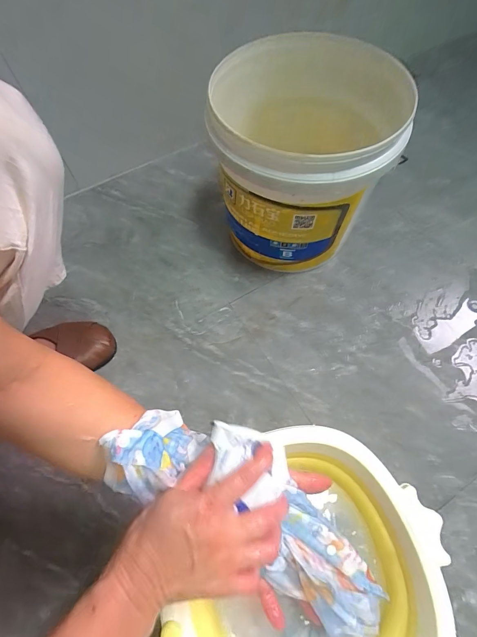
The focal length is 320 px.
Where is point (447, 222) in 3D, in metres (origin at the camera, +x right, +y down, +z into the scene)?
(0.399, -0.183, 0.619)

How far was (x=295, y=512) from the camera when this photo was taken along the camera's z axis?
30.9cm

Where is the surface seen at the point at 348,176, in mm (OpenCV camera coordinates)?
(129, -165, 379)

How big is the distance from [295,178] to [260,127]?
282 mm

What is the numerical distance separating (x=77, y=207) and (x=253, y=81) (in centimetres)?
39.3

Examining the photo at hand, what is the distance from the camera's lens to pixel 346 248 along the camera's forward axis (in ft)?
1.956

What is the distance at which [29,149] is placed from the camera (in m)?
0.216

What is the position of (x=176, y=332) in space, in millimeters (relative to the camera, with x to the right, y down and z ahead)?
(-101, 22, 532)

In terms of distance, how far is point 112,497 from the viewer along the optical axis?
43.5 centimetres

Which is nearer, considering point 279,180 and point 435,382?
point 279,180

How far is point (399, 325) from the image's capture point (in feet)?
1.745

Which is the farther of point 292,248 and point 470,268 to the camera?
point 470,268

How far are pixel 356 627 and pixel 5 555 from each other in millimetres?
416

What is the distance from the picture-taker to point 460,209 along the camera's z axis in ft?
2.067

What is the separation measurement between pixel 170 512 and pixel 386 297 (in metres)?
0.474

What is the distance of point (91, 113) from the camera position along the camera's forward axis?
54.8 cm

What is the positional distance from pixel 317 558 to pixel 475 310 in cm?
45.8

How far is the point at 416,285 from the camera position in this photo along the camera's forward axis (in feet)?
1.848

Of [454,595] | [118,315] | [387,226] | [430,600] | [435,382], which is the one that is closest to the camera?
[430,600]

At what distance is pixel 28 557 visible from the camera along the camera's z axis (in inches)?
16.03

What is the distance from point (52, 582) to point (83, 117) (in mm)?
687

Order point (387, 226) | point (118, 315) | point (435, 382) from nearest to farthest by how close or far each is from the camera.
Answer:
point (435, 382)
point (118, 315)
point (387, 226)
